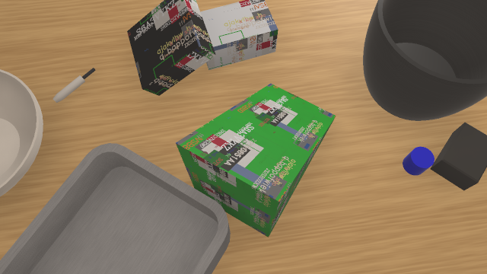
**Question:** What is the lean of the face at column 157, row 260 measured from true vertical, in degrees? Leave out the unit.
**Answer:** 90

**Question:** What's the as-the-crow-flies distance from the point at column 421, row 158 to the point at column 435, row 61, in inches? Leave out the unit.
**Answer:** 5

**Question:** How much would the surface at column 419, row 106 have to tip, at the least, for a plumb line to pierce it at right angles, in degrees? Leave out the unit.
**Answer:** 82

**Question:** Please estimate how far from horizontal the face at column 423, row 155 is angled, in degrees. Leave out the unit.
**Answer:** 0

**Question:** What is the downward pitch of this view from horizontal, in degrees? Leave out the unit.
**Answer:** 66

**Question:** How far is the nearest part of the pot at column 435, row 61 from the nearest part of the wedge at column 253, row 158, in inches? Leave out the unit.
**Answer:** 2

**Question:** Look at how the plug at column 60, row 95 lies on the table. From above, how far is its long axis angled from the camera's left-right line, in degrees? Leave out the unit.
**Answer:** 48

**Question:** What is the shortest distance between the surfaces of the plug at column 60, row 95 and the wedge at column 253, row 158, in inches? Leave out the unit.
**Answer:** 7

